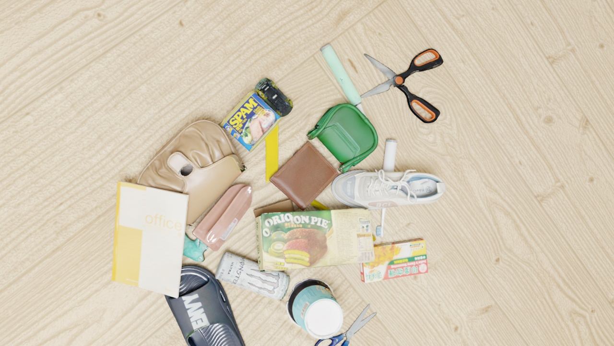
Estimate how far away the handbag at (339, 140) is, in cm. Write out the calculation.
Opposite edges: (324, 114), (366, 157)
Physical size parallel to the image plane: about 13.1 cm
Size in the image = sqrt((366 - 324)^2 + (157 - 114)^2) = 60 px
Focal length: about 440 px
Depth = focal length * physical size / size in the image = 440 * 13.1 / 60 = 96.1 cm
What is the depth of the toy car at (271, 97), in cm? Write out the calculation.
Opposite edges: (259, 81), (290, 112)
Physical size parallel to the image plane: about 9.3 cm
Size in the image = sqrt((290 - 259)^2 + (112 - 81)^2) = 44 px
Depth = focal length * physical size / size in the image = 440 * 9.3 / 44 = 93.0 cm
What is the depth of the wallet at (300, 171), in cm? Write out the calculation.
Opposite edges: (286, 195), (324, 157)
Physical size parallel to the image plane: about 11.7 cm
Size in the image = sqrt((324 - 286)^2 + (195 - 157)^2) = 54 px
Depth = focal length * physical size / size in the image = 440 * 11.7 / 54 = 95.3 cm
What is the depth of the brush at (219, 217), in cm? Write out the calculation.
Opposite edges: (249, 185), (204, 243)
Physical size parallel to the image plane: about 14.8 cm
Size in the image = sqrt((249 - 204)^2 + (243 - 185)^2) = 73 px
Depth = focal length * physical size / size in the image = 440 * 14.8 / 73 = 89.2 cm
